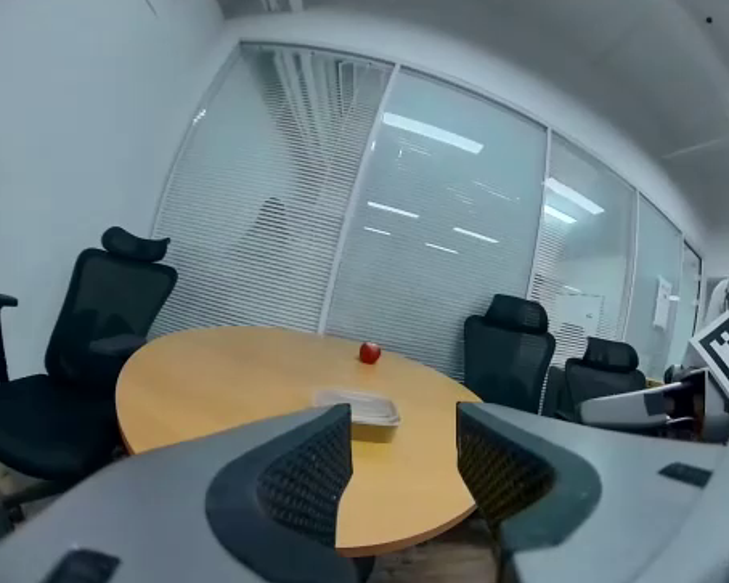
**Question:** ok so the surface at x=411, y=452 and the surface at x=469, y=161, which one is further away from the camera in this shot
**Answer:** surface at x=469, y=161

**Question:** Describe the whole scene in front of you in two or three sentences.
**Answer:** You are in a room with a wooden-topped table that has a red fruit and a clear plastic container on it. Black office chairs stand around the table. Behind them is a glass partition with horizontal blinds.

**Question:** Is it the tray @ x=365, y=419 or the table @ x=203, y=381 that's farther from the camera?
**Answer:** table

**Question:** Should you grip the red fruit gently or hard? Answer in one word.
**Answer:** Gently

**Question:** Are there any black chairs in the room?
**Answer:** Yes, there are black chairs in the room.

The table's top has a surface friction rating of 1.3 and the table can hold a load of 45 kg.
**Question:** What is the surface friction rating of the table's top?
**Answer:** It is 1.3.

